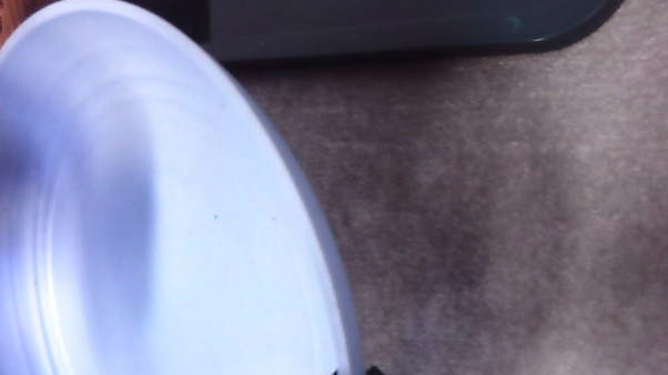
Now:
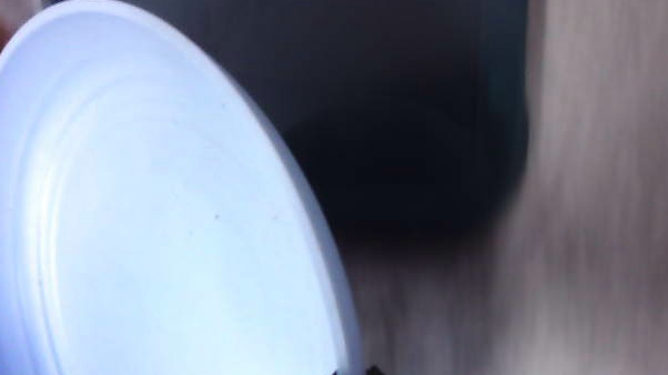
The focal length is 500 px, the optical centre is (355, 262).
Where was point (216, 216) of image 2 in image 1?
moved
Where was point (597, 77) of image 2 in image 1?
out of view
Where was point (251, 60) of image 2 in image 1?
out of view
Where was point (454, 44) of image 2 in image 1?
out of view
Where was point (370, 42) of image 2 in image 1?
out of view
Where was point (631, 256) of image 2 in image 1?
out of view
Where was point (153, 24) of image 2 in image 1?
moved
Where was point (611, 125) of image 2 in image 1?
out of view
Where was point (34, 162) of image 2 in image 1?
out of view
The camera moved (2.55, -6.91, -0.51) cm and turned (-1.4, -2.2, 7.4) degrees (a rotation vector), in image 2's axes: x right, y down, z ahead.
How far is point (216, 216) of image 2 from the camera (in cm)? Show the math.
Match in image 1: it moved, so can't triangulate
Depth by eye ~ 14.3 cm
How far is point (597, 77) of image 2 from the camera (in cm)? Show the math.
Match in image 1: out of view, so can't triangulate
Depth by eye ~ 13.3 cm
